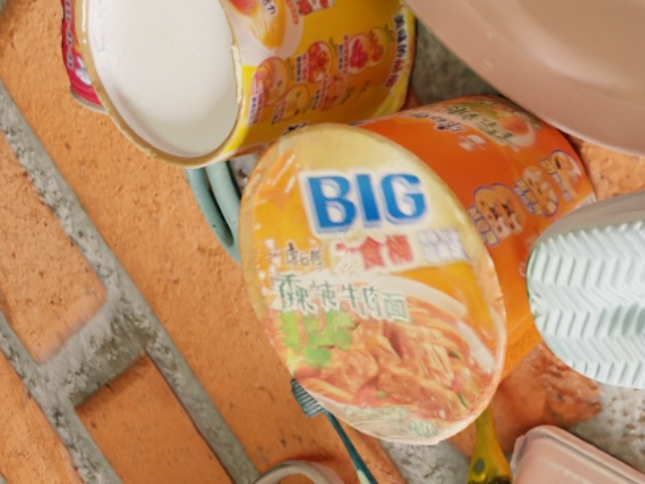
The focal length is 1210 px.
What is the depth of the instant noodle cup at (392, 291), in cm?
56.8
